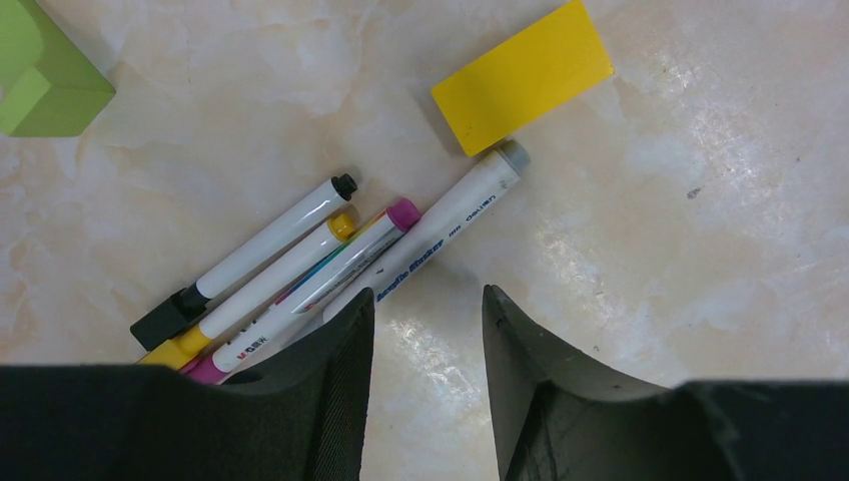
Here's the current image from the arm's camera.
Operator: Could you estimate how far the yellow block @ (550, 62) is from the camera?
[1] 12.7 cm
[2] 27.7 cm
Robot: [1] 12.7 cm
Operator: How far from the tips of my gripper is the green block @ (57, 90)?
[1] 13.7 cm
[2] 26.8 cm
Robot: [1] 13.7 cm
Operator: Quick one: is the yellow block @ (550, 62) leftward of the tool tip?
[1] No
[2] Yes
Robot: [1] No
